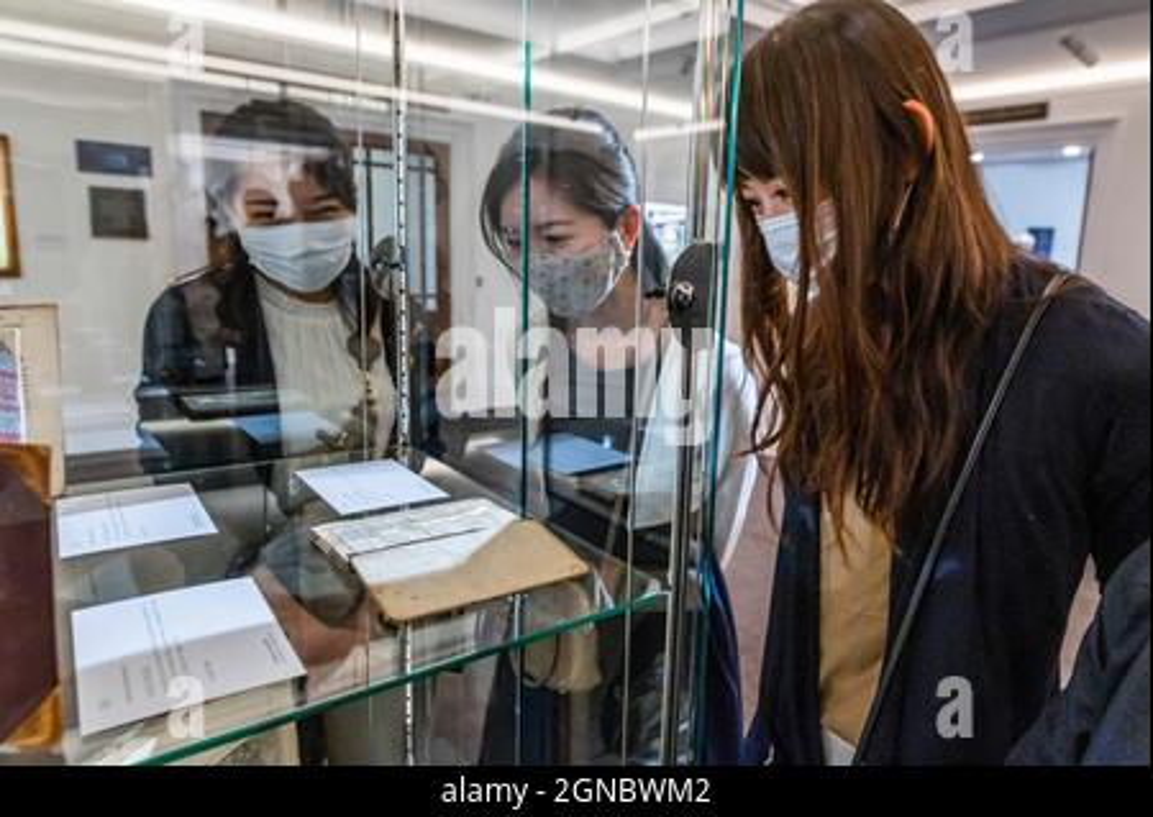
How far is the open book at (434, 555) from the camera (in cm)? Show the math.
Opposite edges: (311, 531), (588, 572)
True size ≈ 23.7 cm
Apparent size = √((588 - 311)² + (572 - 531)²) = 280 px
Focal length ≈ 730 px
Distance from the camera = focal length · true size / apparent size = 730 · 23.7 / 280 = 61.8 cm
